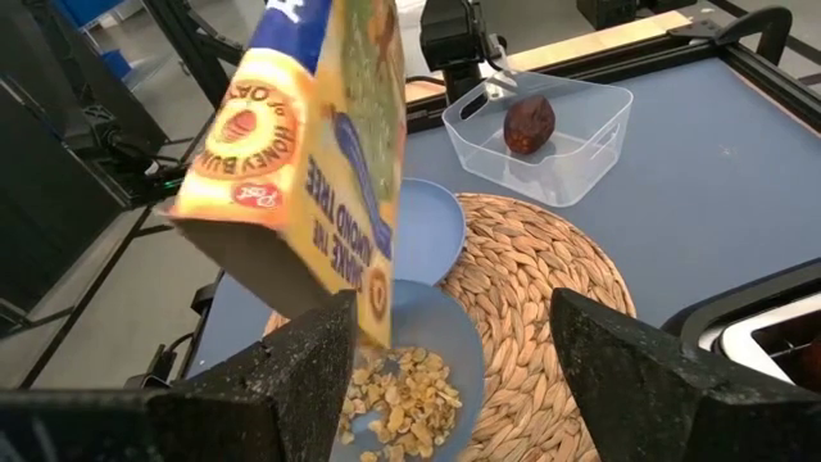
the dark-red fruit near (529, 125) measured width: 0.068 m
depth of the dark-red fruit near (529, 125): 0.510 m
dist the bowl near (423, 372) to the dark-red fruit near (529, 125): 0.327 m
